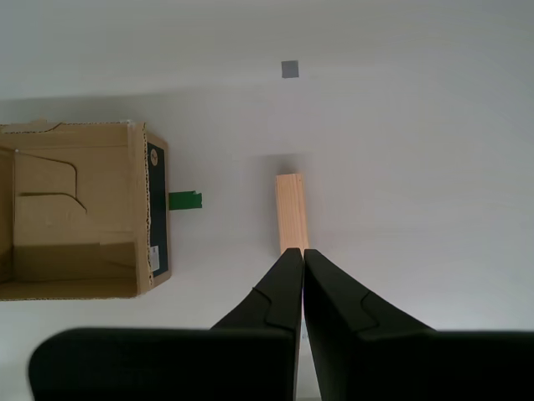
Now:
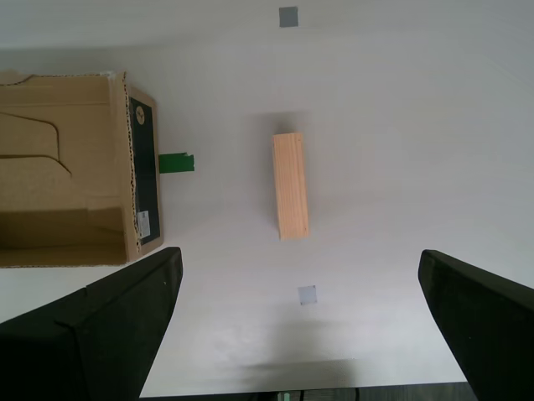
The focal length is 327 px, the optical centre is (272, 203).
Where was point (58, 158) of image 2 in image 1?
[75, 195]
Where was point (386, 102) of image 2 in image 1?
[380, 145]
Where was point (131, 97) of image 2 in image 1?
[147, 142]
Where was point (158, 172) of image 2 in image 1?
[168, 209]
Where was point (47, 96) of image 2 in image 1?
[70, 140]
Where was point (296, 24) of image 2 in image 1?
[297, 75]
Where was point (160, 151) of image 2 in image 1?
[170, 189]
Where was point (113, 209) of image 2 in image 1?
[124, 244]
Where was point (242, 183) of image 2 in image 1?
[247, 219]
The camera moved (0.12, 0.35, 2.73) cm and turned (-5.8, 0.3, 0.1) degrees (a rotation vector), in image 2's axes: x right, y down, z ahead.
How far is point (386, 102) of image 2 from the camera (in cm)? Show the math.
Same point in image 1: (380, 145)
Lens distortion: small
Without the rotation = (380, 145) rotated by (5.8, -0.3, -0.1) degrees = (380, 110)
Parallax in y = 110 - 102 = 8 px, too small to triangulate
Depth ≈ 43.7 cm
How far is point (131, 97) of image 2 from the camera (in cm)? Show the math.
Same point in image 1: (147, 142)
Lens distortion: small
Without the rotation = (147, 142) rotated by (5.8, -0.3, -0.1) degrees = (142, 107)
Parallax in x = 142 - 131 = 11 px
Pixels from centre = 142 - 272 = -130 px
Depth = (focal length · move right - pixels from centre · move ahead) / parallax = (327 · 0.12 - (-130) · 2.73) / 11 = (39.24 - (-354.9)) / 11 = 394.14 / 11 = 35.8 cm
